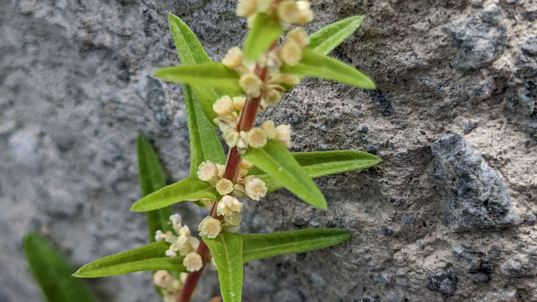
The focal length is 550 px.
(1) What's the camera depth reading for the narrow lanceolate leaf at (x=322, y=164)?
Solution: 90 millimeters
(2) What's the camera depth reading for the gray rock at (x=469, y=188)?
Solution: 90 millimeters
(3) What's the camera depth reading for the flower cluster at (x=228, y=201)?
Solution: 85 millimeters
(4) What's the camera depth reading for the spot at pixel (x=22, y=1)?
Solution: 117 millimeters
(5) What's the camera depth reading for the spot at pixel (x=40, y=45)?
Solution: 121 millimeters
